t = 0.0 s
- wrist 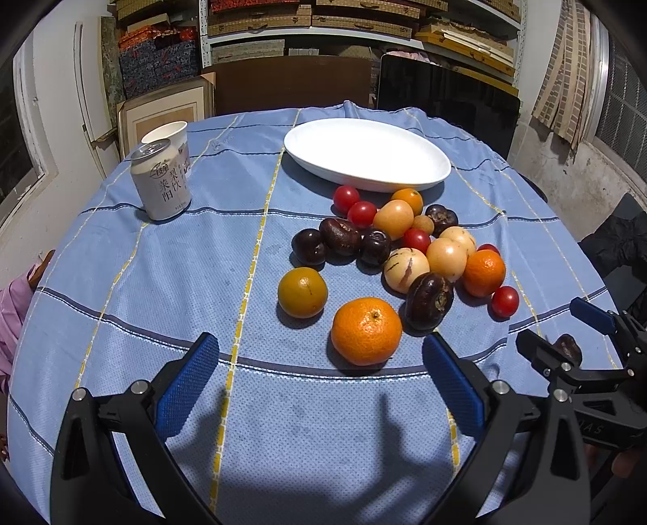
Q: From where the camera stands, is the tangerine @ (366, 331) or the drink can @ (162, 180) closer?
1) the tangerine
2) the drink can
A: 1
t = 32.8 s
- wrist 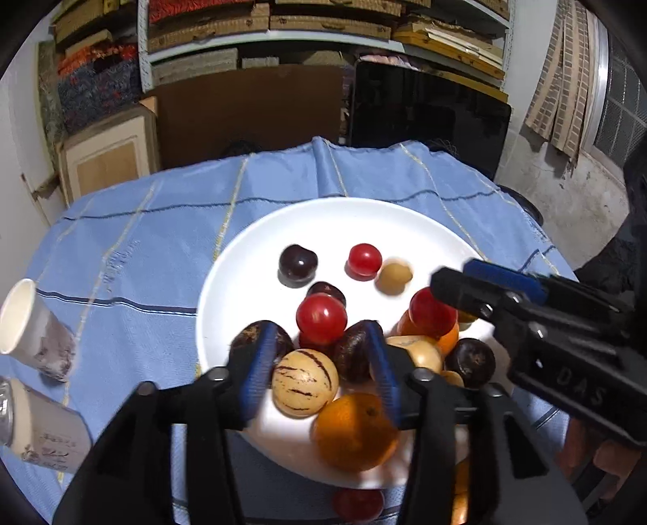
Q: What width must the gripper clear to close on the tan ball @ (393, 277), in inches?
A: 1 in
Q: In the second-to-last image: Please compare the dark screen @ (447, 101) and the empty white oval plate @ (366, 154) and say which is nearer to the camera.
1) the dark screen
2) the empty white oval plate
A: 2
